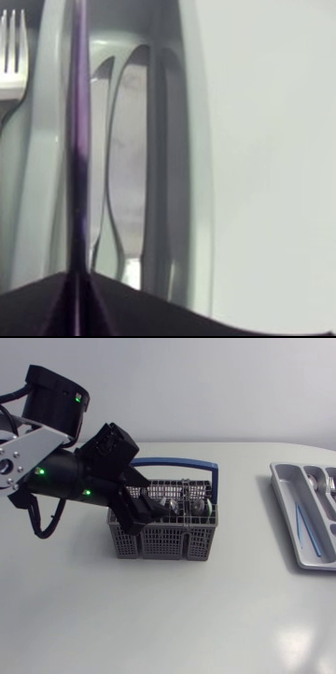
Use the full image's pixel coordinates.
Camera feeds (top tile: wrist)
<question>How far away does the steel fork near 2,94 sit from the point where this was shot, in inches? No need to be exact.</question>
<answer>7 in</answer>
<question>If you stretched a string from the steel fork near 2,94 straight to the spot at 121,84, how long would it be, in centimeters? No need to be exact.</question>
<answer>7 cm</answer>
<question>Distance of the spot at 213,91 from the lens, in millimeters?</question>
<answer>228 mm</answer>
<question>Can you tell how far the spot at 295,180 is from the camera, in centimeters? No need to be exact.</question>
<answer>22 cm</answer>
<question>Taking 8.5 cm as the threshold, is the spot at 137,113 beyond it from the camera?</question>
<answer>yes</answer>
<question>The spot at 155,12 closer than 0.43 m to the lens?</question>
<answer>yes</answer>
